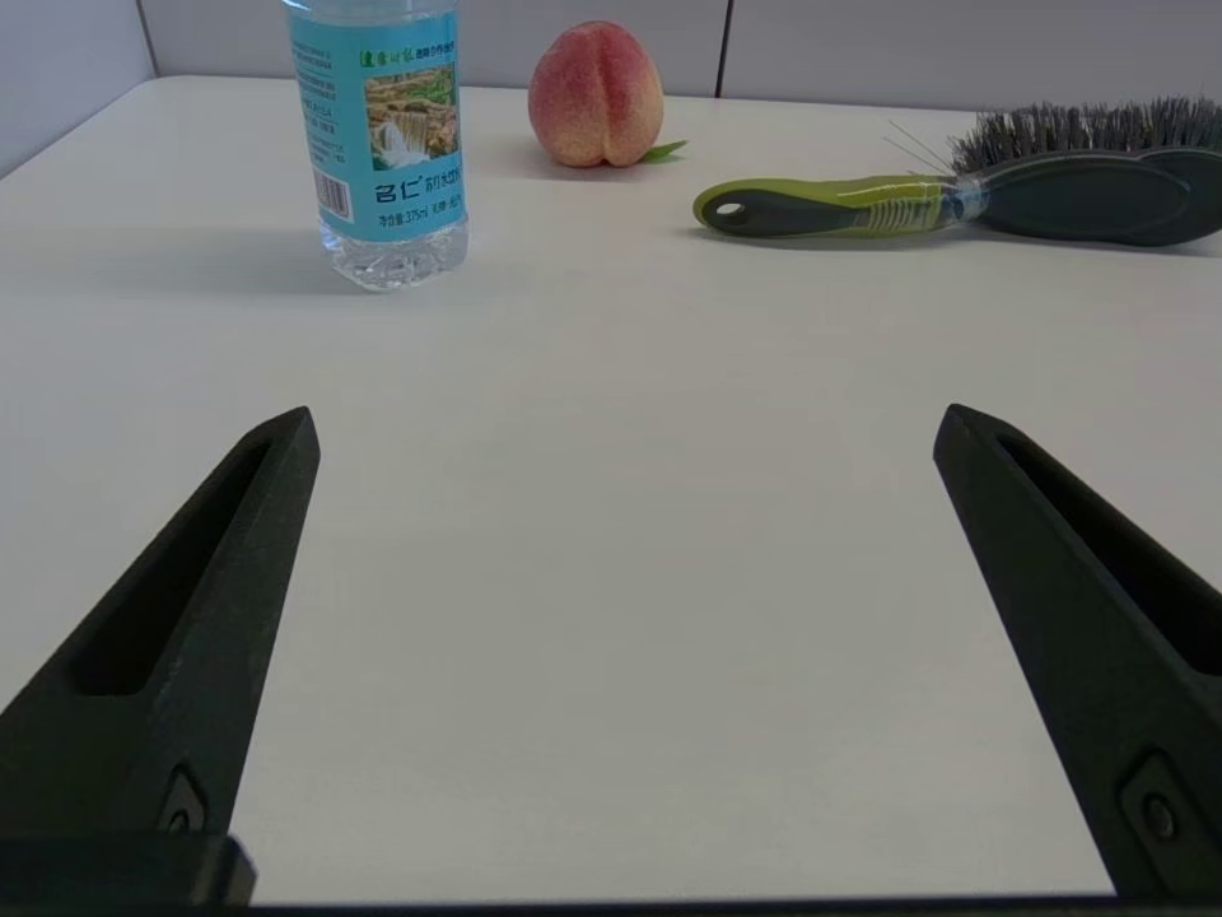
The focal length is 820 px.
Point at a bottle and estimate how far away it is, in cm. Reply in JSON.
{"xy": [374, 46], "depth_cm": 29.4}
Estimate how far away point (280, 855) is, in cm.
17.5
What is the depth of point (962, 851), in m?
0.181
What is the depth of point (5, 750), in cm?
6.7
